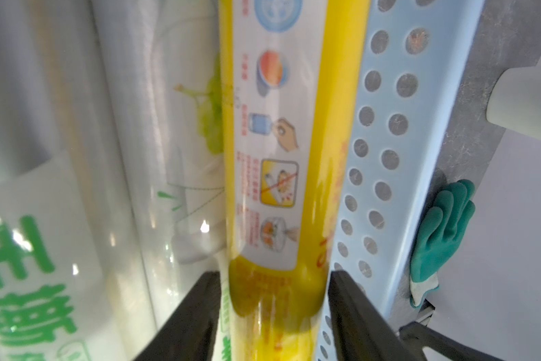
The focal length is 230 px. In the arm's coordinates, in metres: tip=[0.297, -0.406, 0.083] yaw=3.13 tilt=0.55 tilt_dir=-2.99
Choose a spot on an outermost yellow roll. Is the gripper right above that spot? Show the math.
Outermost yellow roll: pixel (277, 294)
Where the gripper would land: (269, 283)
Error right in the image ≈ -0.006 m, after correcting for the viewing angle (in raw pixels, the point is right of the landing spot)
Error up in the image ≈ 0.014 m, after correcting for the viewing angle (in raw pixels, the point is below the landing spot)
Image right, in the arm's axes = (cos(yaw), sin(yaw)) = (cos(3.13), sin(3.13)) = (-1.000, 0.012)
Image up, in the arm's axes = (-sin(yaw), cos(yaw)) = (-0.012, -1.000)
Move = error right × image right + error up × image up = -0.006 × (-1.000, 0.012) + 0.014 × (-0.012, -1.000) = (0.006, -0.014) m
Target = tip + move = (0.297, -0.406) + (0.006, -0.014) = (0.303, -0.420) m
Length of the move = √(0.006² + (-0.014)²) = 0.015 m
Lined up (within 0.02 m)? 0.015 < 0.02, so yes
